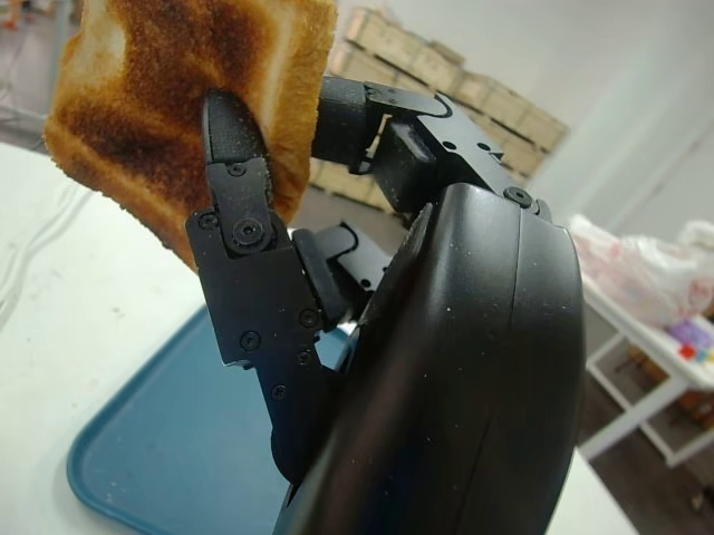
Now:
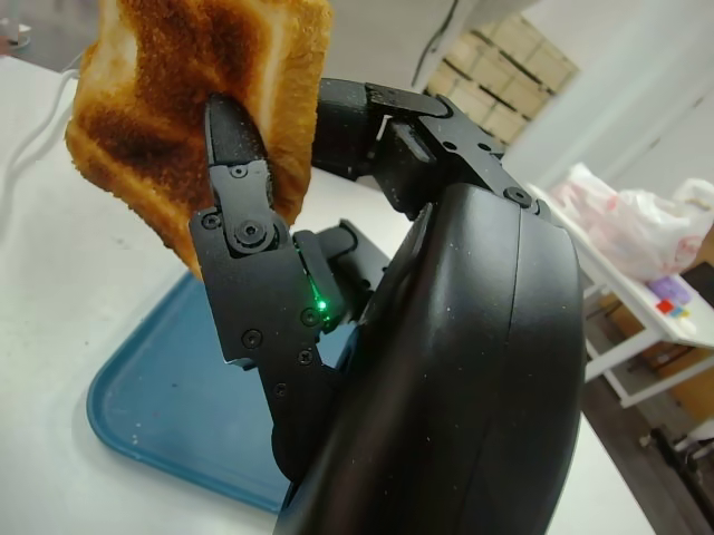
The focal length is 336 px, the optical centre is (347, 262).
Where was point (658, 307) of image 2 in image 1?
[681, 352]
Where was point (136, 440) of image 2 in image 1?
[110, 499]
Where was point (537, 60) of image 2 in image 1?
[528, 124]
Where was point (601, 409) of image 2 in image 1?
[646, 471]
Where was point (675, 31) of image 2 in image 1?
[658, 85]
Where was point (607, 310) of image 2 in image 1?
[637, 361]
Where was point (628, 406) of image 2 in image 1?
[675, 465]
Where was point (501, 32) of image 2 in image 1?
[489, 102]
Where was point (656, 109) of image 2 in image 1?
[651, 157]
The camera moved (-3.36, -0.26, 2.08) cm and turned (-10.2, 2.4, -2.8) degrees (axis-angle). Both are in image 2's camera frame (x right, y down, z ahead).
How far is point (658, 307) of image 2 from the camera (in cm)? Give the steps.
In image 1: (681, 352)
Lens distortion: too large to triangulate
Estimated depth ≈ 114.5 cm
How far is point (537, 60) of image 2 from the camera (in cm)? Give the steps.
In image 1: (528, 124)
Lens distortion: small
Without the rotation = (528, 124) rotated by (10.2, -2.4, 2.8) degrees = (534, 62)
Parallax in x = 534 − 537 = -3 px, too small to triangulate
Estimated depth ≈ 315.8 cm
